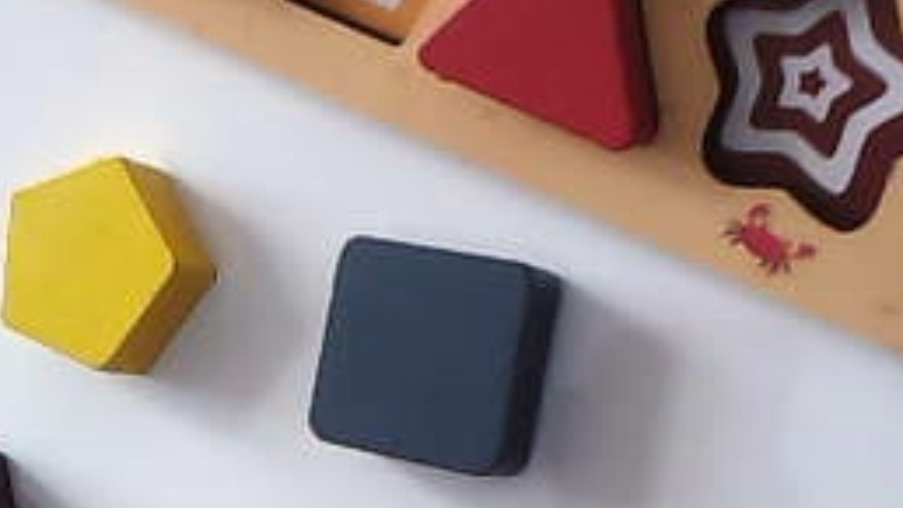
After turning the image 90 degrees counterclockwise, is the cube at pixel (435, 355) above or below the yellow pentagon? above
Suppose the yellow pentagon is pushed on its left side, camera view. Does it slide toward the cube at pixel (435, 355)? yes
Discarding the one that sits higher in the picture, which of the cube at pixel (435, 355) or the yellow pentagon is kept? the cube
